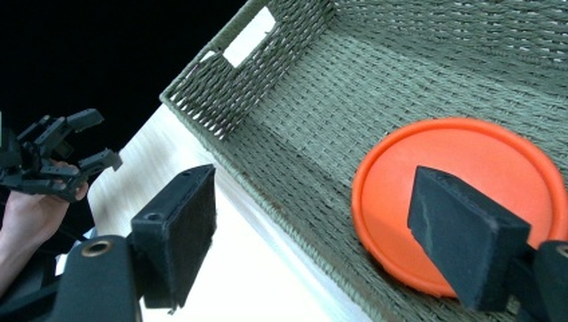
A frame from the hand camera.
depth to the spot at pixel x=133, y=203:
47 cm
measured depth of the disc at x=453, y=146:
25 cm
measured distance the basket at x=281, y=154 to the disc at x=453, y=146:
18 cm
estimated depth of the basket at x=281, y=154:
36 cm
